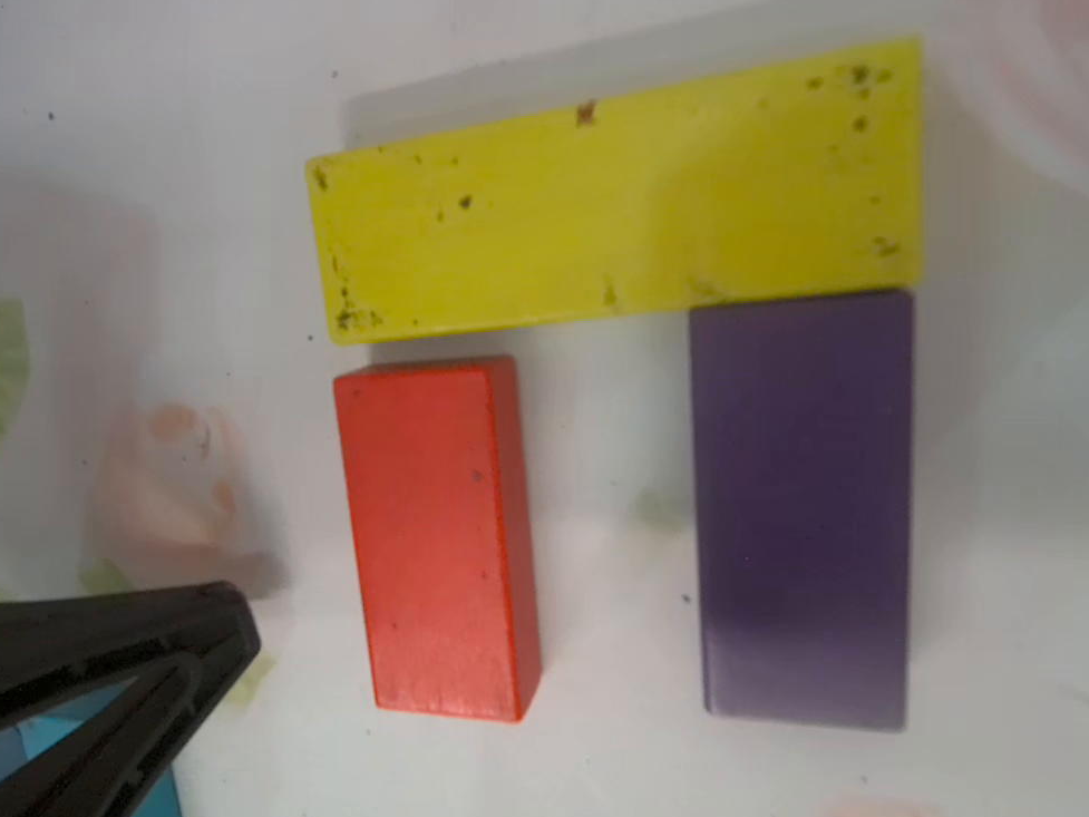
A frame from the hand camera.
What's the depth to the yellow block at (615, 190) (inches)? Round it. 4 inches
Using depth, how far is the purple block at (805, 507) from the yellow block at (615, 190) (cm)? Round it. 5 centimetres
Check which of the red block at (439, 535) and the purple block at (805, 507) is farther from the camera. the red block
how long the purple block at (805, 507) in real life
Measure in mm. 60 millimetres
